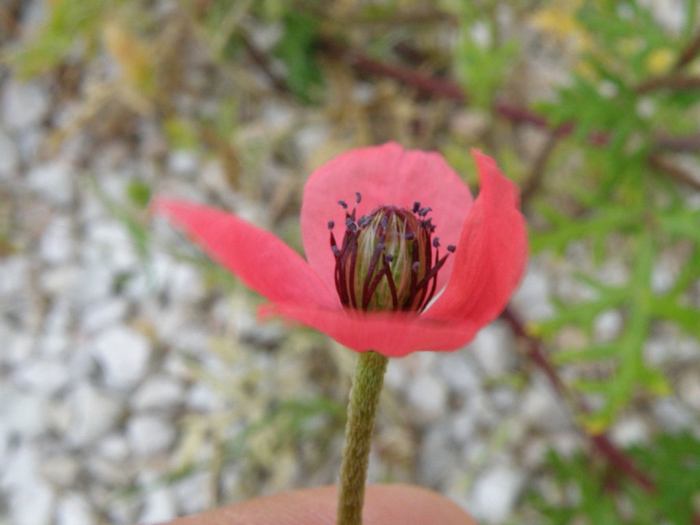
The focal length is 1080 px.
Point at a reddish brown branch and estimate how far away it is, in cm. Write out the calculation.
Location: (576, 401)
Edges: (503, 312), (650, 492)
Span in the image = √((650 − 503)² + (492 − 312)²) = 232 px
True span ≈ 4.3 cm
Distance from the camera = focal length × true span / span in the image = 1080 × 4.3 / 232 = 20.0 cm
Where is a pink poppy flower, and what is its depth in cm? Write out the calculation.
Location: (380, 252)
Edges: (153, 207), (526, 252)
Span in the image = √((526 − 153)² + (252 − 207)²) = 376 px
True span ≈ 3.9 cm
Distance from the camera = focal length × true span / span in the image = 1080 × 3.9 / 376 = 11.2 cm
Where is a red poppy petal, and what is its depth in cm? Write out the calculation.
Location: (380, 329)
Edges: (260, 314), (470, 340)
Span in the image = √((470 − 260)² + (340 − 314)²) = 212 px
True span ≈ 2.0 cm
Distance from the camera = focal length × true span / span in the image = 1080 × 2.0 / 212 = 10.2 cm
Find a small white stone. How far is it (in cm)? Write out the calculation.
Location: (122, 356)
Edges: (114, 327), (130, 387)
Span in the image = √((130 − 114)² + (387 − 327)²) = 62 px
True span ≈ 1.2 cm
Distance from the camera = focal length × true span / span in the image = 1080 × 1.2 / 62 = 20.9 cm
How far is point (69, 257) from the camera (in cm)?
21.7
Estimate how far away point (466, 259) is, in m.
0.106
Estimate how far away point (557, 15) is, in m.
0.238
